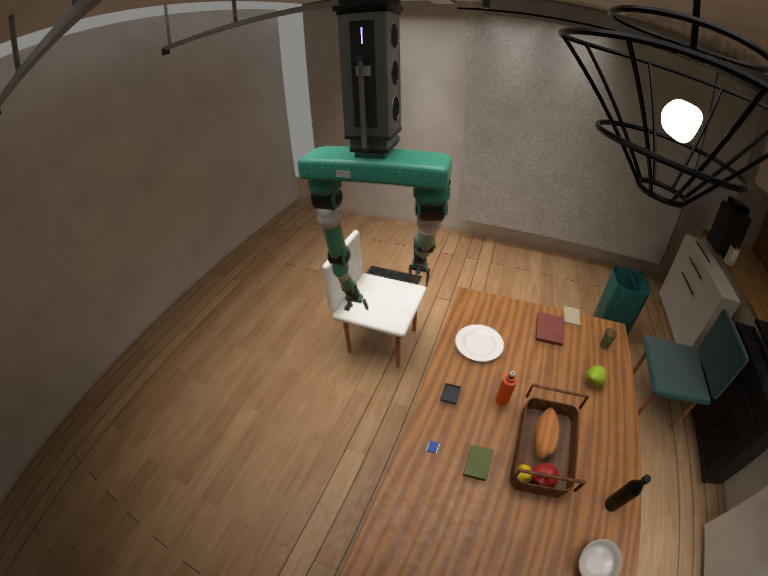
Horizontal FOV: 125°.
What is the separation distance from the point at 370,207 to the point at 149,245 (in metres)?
2.71

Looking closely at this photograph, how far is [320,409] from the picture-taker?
2.33 m

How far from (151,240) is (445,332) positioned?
2814mm

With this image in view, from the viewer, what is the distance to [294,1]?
280.2 centimetres

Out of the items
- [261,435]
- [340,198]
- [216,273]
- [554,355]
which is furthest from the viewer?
[216,273]

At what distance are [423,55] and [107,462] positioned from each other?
461.6 centimetres

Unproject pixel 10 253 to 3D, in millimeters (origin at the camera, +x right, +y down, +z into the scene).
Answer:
(-2691, -249, 1492)

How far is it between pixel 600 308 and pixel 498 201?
5.171 ft

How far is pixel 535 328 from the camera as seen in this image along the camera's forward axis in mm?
1855

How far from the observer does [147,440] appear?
203.3 cm

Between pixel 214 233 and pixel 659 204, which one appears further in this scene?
pixel 214 233

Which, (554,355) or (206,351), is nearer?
(554,355)

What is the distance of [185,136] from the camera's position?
2879mm

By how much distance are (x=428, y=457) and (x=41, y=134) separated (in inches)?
127.24

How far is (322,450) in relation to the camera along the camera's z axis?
208.4 centimetres

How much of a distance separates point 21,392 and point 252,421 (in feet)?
6.75

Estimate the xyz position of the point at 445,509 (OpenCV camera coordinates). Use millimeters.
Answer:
(232, 835, 1131)

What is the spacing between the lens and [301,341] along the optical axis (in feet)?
9.33

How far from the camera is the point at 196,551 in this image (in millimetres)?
1469

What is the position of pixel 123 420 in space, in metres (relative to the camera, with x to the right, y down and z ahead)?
(-2.086, 1.061, 2.137)

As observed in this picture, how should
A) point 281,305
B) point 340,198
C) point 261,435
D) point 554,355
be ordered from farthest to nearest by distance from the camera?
point 281,305 > point 261,435 > point 554,355 > point 340,198

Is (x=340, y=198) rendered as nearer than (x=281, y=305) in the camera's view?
Yes

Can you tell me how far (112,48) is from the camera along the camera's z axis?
1.78 meters
